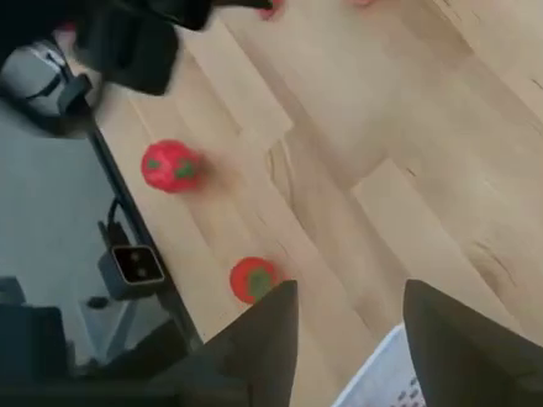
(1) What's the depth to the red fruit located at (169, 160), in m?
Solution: Roughly 0.357 m from the viewpoint.
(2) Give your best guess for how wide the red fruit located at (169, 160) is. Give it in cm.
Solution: Approximately 5.4 cm.
